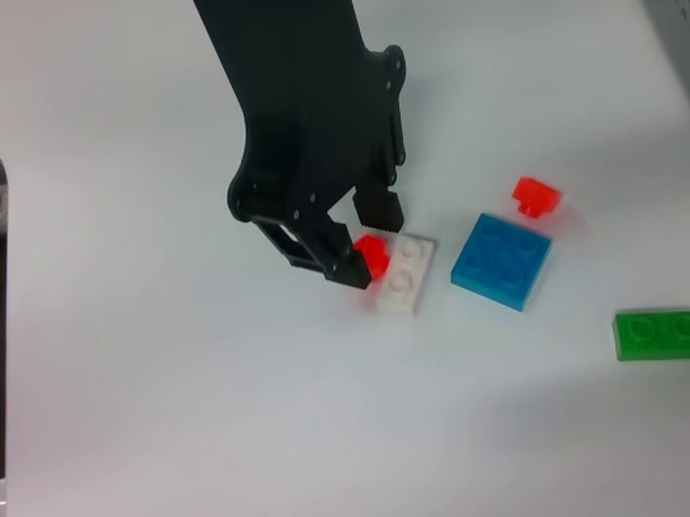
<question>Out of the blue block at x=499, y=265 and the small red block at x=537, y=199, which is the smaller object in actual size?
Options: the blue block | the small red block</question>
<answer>the small red block</answer>
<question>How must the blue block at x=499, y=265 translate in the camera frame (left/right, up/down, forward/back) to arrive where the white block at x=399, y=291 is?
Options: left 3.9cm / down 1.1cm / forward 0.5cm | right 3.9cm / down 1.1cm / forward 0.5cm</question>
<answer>left 3.9cm / down 1.1cm / forward 0.5cm</answer>
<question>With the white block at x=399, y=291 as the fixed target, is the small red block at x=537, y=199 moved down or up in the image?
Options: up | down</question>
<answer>down</answer>
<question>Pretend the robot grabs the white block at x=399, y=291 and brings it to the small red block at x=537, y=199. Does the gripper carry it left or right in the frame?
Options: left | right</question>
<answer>right</answer>
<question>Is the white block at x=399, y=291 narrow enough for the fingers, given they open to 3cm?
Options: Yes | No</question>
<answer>Yes</answer>
